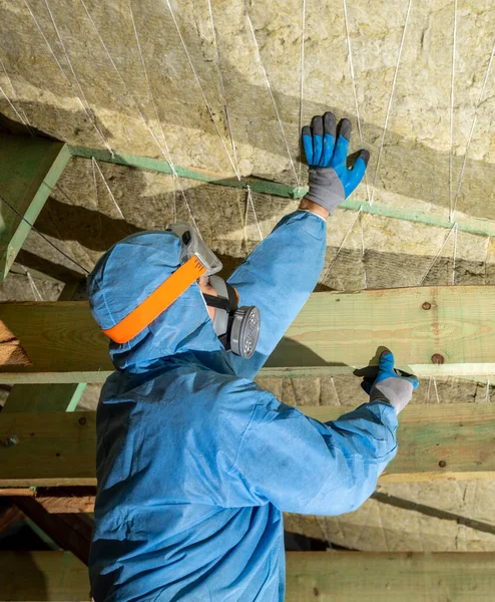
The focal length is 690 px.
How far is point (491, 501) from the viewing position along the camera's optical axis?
356 centimetres

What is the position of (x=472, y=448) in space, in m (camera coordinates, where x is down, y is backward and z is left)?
(0.50, -2.33, -0.76)

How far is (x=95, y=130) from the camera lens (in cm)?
242

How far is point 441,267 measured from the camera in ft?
8.29

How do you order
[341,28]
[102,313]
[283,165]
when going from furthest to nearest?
1. [283,165]
2. [341,28]
3. [102,313]

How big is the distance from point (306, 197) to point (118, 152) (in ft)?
2.70

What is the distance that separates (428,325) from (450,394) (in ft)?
3.79

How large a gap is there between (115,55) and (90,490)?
1804mm

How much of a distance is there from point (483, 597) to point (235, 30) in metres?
2.41

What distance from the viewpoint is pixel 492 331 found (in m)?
2.04

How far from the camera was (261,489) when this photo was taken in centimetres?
145

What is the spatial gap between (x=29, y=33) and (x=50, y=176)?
1.59ft

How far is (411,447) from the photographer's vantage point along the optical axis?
2.41 meters

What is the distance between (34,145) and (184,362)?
1328 millimetres

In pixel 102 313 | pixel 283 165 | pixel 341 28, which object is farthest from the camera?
pixel 283 165

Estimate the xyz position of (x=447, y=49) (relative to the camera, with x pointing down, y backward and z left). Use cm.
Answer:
(-66, -181, -53)

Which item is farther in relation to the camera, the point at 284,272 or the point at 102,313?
the point at 284,272

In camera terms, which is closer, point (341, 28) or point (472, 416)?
point (341, 28)

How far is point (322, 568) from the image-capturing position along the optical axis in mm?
3002

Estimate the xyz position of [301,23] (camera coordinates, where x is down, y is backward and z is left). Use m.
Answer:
(-0.75, -1.87, -0.15)

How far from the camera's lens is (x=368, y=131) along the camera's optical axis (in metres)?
2.08

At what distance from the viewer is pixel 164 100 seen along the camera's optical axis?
2.22 metres

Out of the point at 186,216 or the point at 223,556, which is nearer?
the point at 223,556
